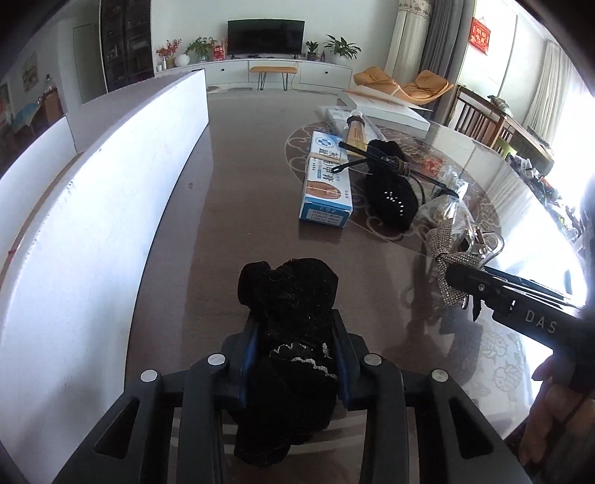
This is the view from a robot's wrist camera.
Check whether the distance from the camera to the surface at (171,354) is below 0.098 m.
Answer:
No
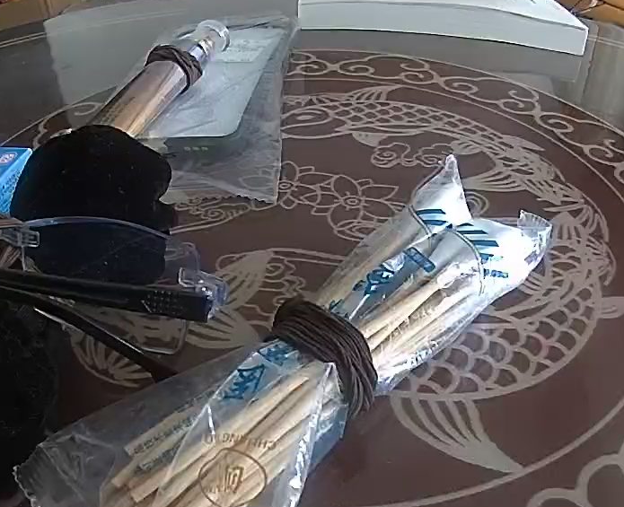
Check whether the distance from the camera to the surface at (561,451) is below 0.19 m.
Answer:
Yes
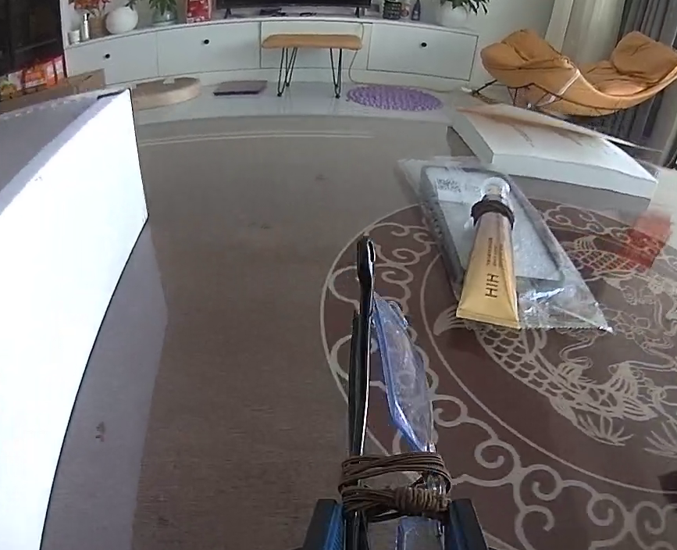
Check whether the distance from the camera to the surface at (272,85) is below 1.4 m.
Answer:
No
